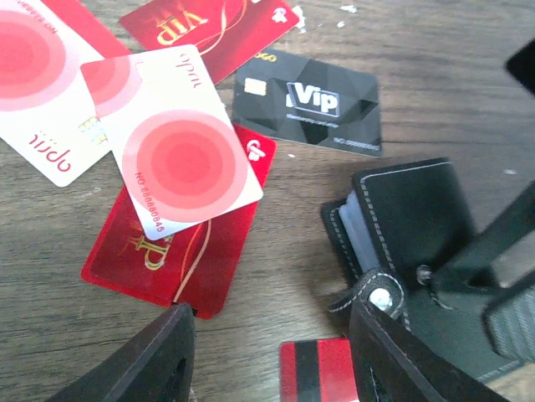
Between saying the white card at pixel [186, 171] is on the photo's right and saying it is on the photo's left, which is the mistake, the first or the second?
the first
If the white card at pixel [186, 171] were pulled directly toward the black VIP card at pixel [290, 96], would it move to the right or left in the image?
right
